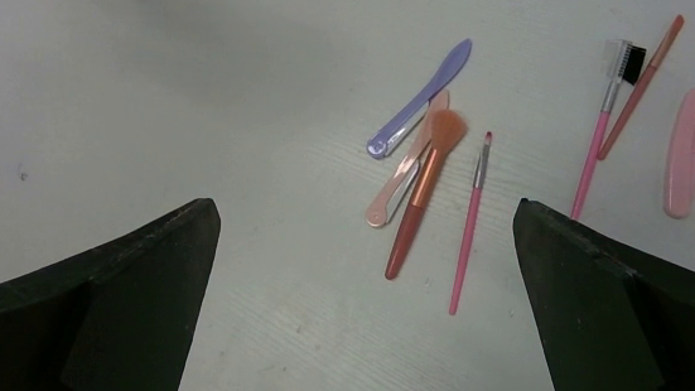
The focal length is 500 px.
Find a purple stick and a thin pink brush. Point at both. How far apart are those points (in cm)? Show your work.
Purple stick: at (419, 99), depth: about 34.5 cm
Thin pink brush: at (471, 225), depth: about 31.7 cm
Gap across the image: about 8.8 cm
Depth gap = 34.5 - 31.7 = 2.8 cm
Distance = sqrt(gap across the image^2 + depth gap^2) = sqrt(8.8^2 + 2.8^2) = 9.2 cm
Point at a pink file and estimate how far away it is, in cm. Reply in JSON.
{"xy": [686, 151], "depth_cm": 29.1}
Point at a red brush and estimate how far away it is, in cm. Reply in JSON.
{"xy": [423, 192], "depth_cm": 32.5}
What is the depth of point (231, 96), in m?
0.39
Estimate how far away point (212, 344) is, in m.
0.35
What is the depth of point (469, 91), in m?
0.34
